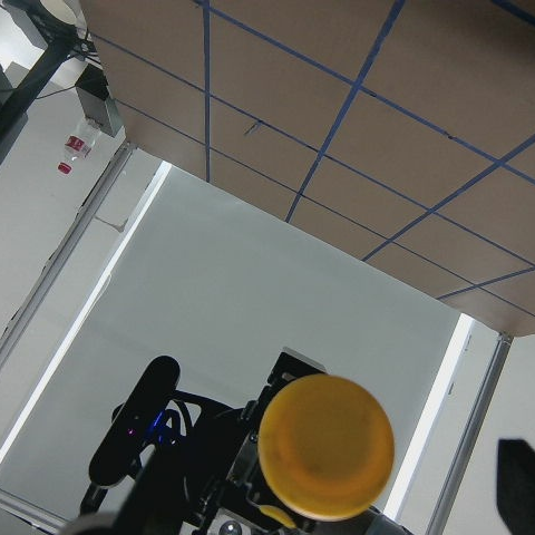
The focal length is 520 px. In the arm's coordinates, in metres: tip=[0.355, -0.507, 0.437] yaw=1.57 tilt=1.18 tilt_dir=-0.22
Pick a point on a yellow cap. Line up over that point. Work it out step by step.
Yellow cap: pixel (324, 429)
Spot straight below the gripper: above the picture
Offset right in the picture ≈ -0.006 m
Offset up in the picture ≈ -0.049 m
Picture right, in the arm's axes = (cos(yaw), sin(yaw)) = (cos(1.57), sin(1.57)) = (0.001, 1.000)
Picture up, in the arm's axes = (-sin(yaw), cos(yaw)) = (-1.000, 0.001)
Move = offset right × picture right + offset up × picture up = -0.006 × (0.001, 1.000) + (-0.049) × (-1.000, 0.001) = (0.049, -0.006) m
Target = tip + move = (0.355, -0.507) + (0.049, -0.006) = (0.404, -0.513) m
Length of the move = √(0.049² + (-0.006)²) = 0.049 m
Lined up already (within 0.02 m)? 0.049 ≥ 0.02, so no
